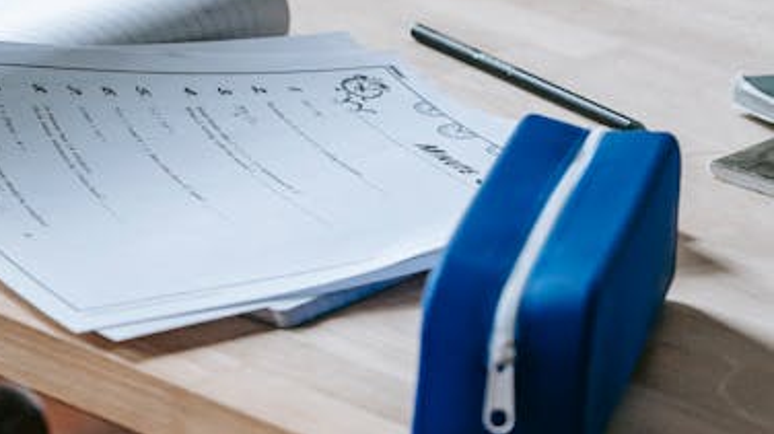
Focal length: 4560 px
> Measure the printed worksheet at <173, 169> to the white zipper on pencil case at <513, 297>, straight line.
0.23 metres
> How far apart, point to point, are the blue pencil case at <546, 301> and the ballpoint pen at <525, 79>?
About 0.33 metres apart.
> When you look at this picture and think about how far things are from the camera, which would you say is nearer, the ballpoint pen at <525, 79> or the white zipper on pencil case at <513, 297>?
That's the white zipper on pencil case.
